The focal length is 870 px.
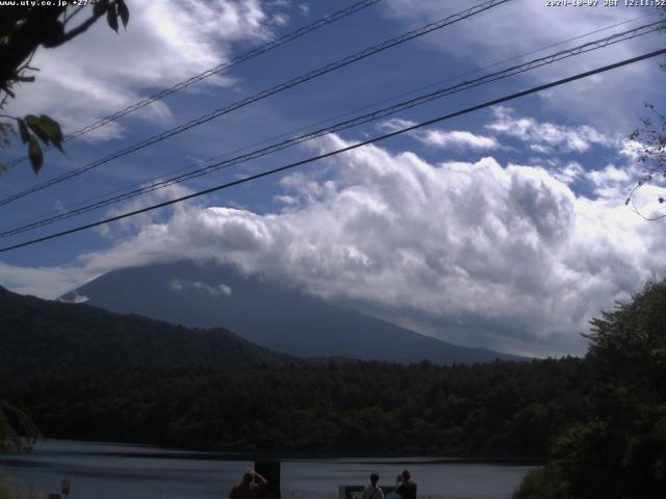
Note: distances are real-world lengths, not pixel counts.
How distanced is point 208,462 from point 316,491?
29639mm

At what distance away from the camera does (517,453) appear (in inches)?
3145

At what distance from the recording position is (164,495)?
1710 inches

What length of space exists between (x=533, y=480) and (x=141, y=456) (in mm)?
57303

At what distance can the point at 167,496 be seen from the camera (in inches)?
1683

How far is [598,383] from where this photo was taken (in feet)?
82.3

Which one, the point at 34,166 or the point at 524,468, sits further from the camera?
the point at 524,468

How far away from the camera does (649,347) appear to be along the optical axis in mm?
24297

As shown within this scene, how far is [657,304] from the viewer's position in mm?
24266

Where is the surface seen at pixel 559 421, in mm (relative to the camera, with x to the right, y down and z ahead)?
(18352, 13965, 70375)

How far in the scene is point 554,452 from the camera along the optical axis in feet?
82.0

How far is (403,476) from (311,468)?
55.0 meters

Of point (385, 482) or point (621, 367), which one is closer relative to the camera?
point (621, 367)

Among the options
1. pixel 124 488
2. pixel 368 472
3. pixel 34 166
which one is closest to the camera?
pixel 34 166

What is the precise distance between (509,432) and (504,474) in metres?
18.7

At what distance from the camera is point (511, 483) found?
178 ft

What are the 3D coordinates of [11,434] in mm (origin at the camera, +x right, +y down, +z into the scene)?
(-6080, 3498, 16438)

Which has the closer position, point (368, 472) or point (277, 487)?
point (277, 487)

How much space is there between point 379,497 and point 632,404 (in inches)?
426

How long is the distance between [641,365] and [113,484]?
34797 mm

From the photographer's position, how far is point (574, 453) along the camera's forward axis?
23625 millimetres

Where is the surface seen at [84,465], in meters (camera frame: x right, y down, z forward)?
(-19.52, 16.98, 68.25)

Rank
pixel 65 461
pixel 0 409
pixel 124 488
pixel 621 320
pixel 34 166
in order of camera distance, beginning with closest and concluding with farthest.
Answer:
pixel 34 166, pixel 0 409, pixel 621 320, pixel 124 488, pixel 65 461
